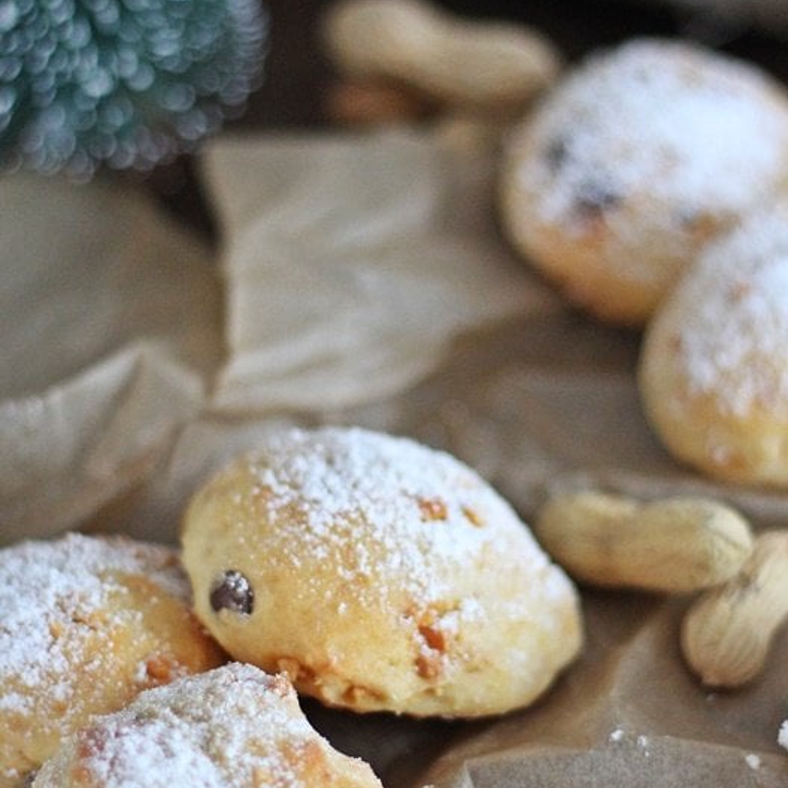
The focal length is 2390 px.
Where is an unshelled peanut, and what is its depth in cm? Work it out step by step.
Position in the image: (436, 49)
Edges: (320, 20), (552, 79)
Apparent size = √((552 − 320)² + (79 − 20)²) = 239 px
Actual size ≈ 4.3 cm
Distance from the camera = focal length × actual size / apparent size = 2390 × 4.3 / 239 = 43.0 cm
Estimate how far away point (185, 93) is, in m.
0.398
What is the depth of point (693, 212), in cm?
38.6
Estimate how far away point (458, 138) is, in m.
0.419
